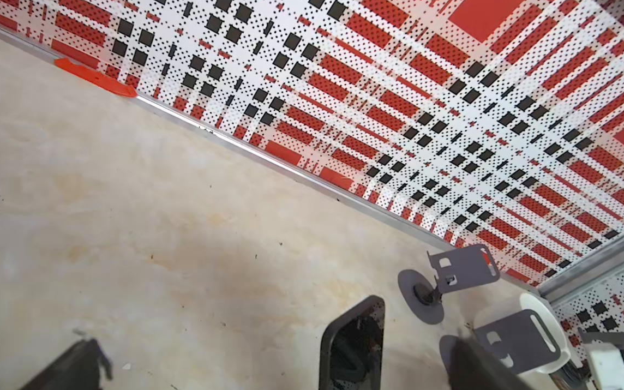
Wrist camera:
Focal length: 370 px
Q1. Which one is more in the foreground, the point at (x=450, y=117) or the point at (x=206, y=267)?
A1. the point at (x=206, y=267)

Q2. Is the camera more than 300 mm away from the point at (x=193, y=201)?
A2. yes

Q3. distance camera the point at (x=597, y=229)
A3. ~801 mm

